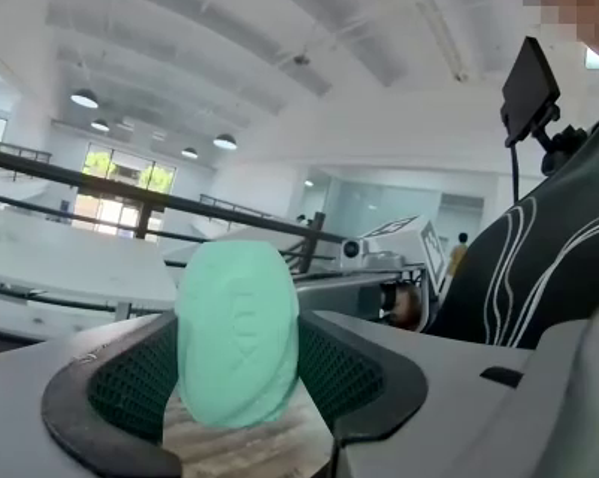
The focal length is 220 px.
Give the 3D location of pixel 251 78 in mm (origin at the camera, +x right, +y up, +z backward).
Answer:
(-864, 3474, -4064)

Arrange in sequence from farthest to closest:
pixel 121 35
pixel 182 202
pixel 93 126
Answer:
pixel 93 126 → pixel 121 35 → pixel 182 202

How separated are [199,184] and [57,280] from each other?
7.437 meters

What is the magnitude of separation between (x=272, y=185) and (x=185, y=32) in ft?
12.866

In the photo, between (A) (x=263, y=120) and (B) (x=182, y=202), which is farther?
(A) (x=263, y=120)

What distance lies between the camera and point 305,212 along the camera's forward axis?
6.148 m

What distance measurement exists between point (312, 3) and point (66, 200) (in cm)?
886.9

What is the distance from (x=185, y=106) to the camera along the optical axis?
197.98 inches

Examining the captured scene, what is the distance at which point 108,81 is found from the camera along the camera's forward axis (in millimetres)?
3513

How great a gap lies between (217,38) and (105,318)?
4473mm

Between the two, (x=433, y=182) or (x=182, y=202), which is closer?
(x=182, y=202)

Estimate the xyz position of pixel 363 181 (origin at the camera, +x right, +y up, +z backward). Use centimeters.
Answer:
(167.8, 142.8, -578.9)

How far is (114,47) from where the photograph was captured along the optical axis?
250.9 cm

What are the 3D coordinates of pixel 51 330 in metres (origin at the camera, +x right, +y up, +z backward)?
(-1.324, -0.606, -0.757)

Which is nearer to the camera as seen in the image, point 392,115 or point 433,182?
point 392,115

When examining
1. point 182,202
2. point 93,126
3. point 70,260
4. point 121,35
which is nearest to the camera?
point 70,260

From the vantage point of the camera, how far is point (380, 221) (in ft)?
18.012

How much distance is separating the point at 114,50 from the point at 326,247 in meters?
6.290

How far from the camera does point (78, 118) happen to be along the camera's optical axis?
13.845 feet

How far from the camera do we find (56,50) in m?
1.983

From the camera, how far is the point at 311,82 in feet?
13.136

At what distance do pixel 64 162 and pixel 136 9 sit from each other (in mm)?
5769

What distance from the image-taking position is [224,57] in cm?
336.1
